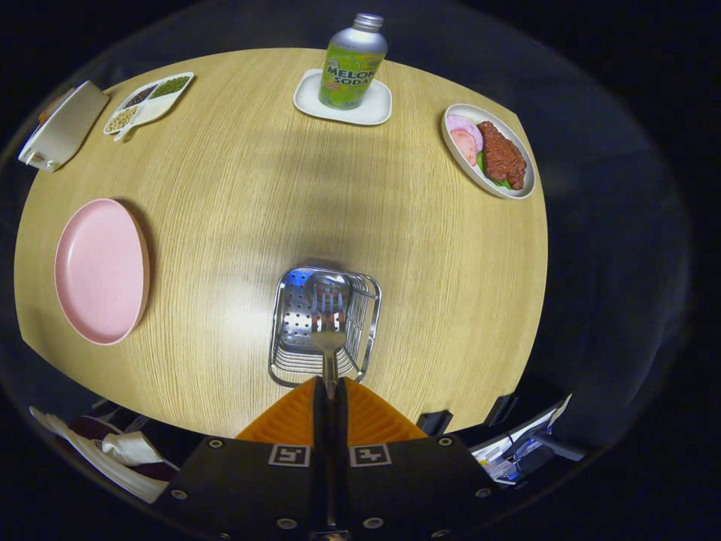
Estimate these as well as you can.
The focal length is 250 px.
Give the depth of the white square coaster at 343,111 relative to the camera.
a) 14.1 centimeters
b) 26.7 centimeters
Answer: b)
depth from camera for the spot at pixel 404,443
a) 12.2 centimeters
b) 23.5 centimeters
c) 45.4 centimeters
d) 6.3 centimeters
Answer: d)
If you stretched a string from the white square coaster at 343,111 straight to the spot at pixel 499,306, how long would it be?
a) 38.3 centimeters
b) 26.6 centimeters
Answer: a)
Need depth of the spot at pixel 273,185 from the camera.
a) 41.5 centimeters
b) 25.2 centimeters
Answer: b)
Based on this photo, what's the distance between the spot at pixel 227,129 and the spot at pixel 404,443?
a) 8.7 centimeters
b) 37.7 centimeters
c) 18.1 centimeters
d) 78.2 centimeters
Answer: b)
